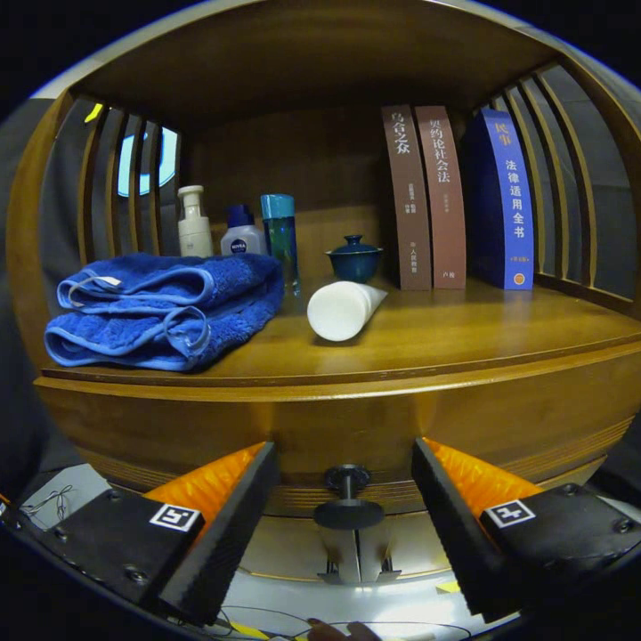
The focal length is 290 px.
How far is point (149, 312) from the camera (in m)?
0.150
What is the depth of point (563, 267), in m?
0.262
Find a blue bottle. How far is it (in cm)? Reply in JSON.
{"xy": [280, 236], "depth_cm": 32.2}
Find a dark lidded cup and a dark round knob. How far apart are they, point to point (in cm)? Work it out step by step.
Dark lidded cup: pixel (354, 258), depth ≈ 34.2 cm
Dark round knob: pixel (348, 507), depth ≈ 10.3 cm
Gap across the image ≈ 18.8 cm
Depth gap = 34.2 − 10.3 = 23.9 cm
Distance = √(gap across the image² + depth gap²) = √(18.8² + 23.9²) = 30.4 cm
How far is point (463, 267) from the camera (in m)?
0.303
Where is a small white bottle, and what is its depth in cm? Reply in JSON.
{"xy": [241, 233], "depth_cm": 34.3}
